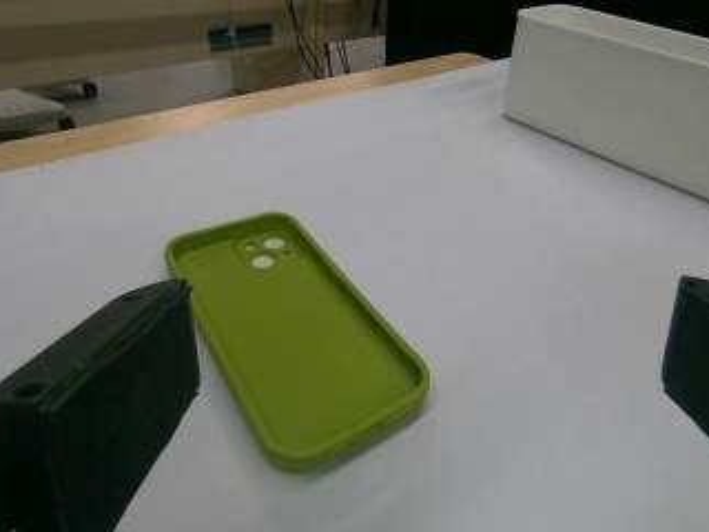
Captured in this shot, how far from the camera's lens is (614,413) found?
20.8cm

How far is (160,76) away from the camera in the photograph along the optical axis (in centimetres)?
218.4

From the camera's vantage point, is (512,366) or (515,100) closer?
(512,366)

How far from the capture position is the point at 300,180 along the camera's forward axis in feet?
1.154

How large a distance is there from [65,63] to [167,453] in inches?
54.65

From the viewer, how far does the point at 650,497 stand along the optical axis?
0.178m

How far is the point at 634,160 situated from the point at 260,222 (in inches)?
12.40

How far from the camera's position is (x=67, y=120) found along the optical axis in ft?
5.595

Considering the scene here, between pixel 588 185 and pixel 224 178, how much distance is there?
0.921 feet

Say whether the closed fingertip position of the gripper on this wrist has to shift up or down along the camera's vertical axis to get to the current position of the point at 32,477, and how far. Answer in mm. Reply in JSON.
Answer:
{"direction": "down", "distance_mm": 17}

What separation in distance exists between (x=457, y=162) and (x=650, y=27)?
22.8 centimetres

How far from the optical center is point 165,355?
0.261 feet

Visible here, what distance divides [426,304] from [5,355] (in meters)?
0.196

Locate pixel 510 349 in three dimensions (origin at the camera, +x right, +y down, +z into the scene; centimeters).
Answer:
(7.8, 4.1, 23.4)

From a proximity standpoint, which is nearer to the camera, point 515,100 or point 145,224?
point 145,224

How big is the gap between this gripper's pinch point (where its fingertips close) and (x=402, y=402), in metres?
0.098

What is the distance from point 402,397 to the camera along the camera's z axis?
19.9 cm

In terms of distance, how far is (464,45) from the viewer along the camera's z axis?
1.301 metres

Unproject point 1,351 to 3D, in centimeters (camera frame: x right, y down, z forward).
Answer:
(-15.5, 3.8, 21.8)

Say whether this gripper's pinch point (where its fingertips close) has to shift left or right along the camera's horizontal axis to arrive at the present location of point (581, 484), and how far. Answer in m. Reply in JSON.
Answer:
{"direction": "right", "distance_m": 0.072}

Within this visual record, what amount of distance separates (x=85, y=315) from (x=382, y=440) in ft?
0.508

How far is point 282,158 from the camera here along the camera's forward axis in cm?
37.6

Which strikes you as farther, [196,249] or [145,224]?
[145,224]

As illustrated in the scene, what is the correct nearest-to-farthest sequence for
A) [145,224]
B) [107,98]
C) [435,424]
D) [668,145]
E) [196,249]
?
[435,424] < [196,249] < [145,224] < [668,145] < [107,98]

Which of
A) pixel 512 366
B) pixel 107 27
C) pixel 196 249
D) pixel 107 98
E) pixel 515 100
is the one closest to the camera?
pixel 512 366

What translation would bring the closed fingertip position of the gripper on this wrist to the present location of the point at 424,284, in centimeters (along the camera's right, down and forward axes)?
(2.4, 0.3, 15.6)

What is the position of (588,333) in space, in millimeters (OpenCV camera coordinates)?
(123, 35, 245)
